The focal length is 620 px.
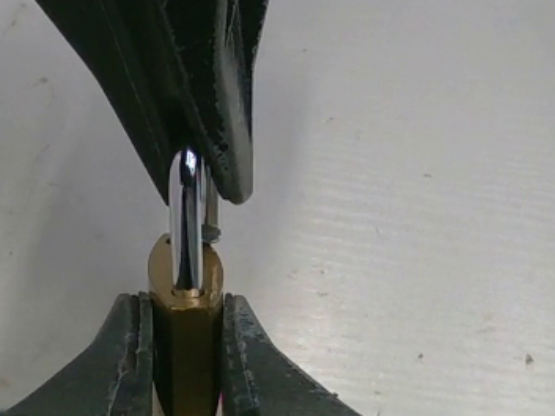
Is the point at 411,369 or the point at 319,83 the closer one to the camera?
the point at 411,369

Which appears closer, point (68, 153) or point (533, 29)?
point (68, 153)

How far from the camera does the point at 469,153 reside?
0.21 meters

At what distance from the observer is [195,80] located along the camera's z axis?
10.6 cm

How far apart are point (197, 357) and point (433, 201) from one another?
107 millimetres

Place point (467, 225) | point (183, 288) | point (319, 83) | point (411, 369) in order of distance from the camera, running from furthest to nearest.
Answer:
point (319, 83)
point (467, 225)
point (411, 369)
point (183, 288)

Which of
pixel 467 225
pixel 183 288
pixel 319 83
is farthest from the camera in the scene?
pixel 319 83

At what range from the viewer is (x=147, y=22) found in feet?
0.33

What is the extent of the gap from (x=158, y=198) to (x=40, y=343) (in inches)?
2.36

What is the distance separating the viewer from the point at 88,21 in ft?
0.32

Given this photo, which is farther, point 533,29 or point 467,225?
point 533,29

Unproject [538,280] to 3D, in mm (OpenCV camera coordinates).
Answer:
(76, 22, 192)

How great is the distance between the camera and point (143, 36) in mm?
101

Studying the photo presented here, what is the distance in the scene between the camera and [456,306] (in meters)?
0.19

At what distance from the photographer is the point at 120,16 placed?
96 mm

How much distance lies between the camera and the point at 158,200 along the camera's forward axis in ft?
0.66

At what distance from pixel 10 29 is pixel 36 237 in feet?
0.32

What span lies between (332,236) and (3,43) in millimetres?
151

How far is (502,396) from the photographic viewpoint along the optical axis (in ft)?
0.57

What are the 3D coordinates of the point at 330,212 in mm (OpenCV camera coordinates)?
(16, 2, 201)

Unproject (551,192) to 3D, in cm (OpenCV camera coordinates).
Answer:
(8.5, -0.5, 20.6)

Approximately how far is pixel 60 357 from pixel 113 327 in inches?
2.82
